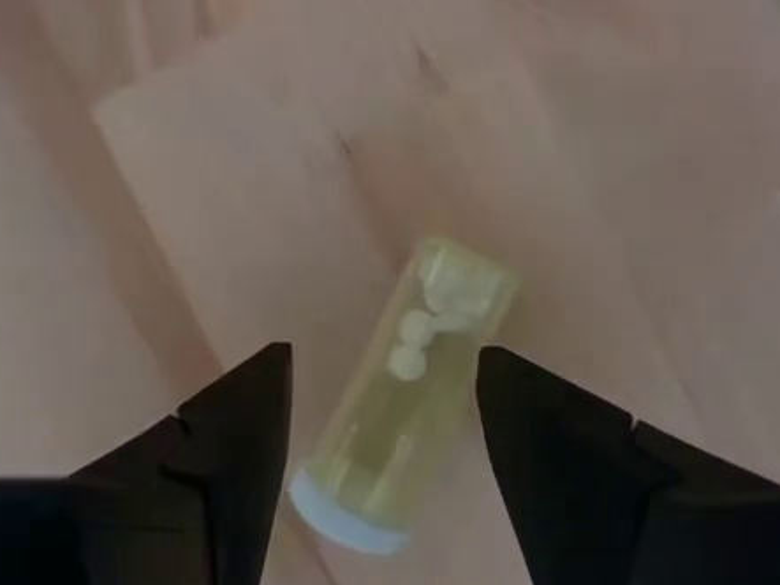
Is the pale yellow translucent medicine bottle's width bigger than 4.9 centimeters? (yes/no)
No.
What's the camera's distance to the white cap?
Approx. 13.2 centimeters.
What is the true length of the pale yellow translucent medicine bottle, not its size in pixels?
Approx. 7.4 centimeters.
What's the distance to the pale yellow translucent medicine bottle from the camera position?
Approx. 13.1 centimeters.
